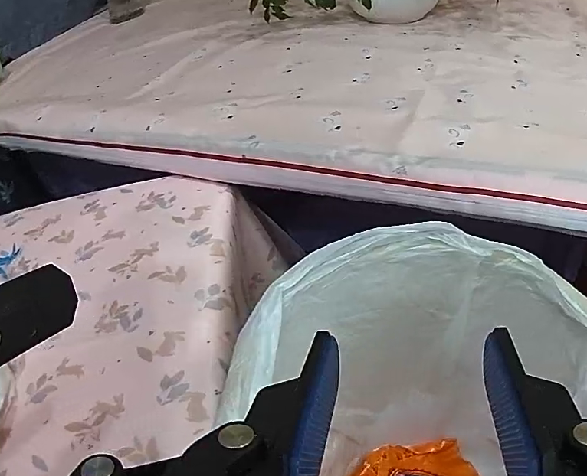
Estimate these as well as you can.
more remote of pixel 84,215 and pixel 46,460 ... pixel 84,215
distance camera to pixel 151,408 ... 29 cm
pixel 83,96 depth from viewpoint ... 67 cm
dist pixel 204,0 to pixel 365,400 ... 100 cm
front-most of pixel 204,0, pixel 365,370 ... pixel 365,370
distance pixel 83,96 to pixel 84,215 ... 29 cm
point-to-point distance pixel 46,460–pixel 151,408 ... 9 cm
